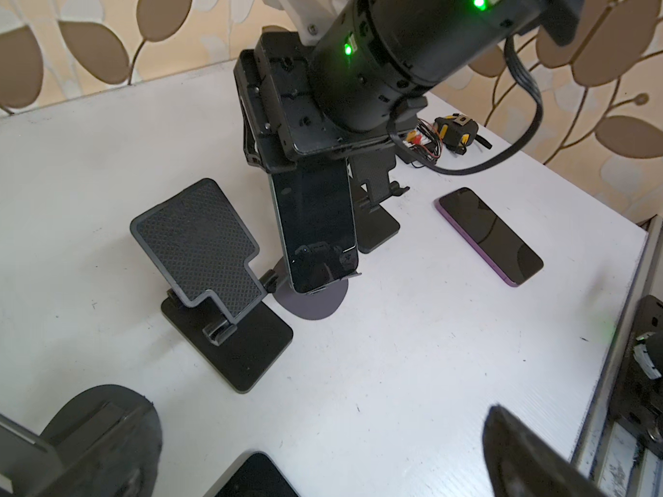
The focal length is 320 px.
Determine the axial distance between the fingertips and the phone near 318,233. 7.4in or so.
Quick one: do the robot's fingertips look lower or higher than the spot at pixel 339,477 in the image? The robot's fingertips are higher in the image.
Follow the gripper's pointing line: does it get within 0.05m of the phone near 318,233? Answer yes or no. Yes
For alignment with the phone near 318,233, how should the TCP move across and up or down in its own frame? You'd move 0.1in to the left and 1.2in down.
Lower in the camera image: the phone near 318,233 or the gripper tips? The gripper tips are lower in the camera image.
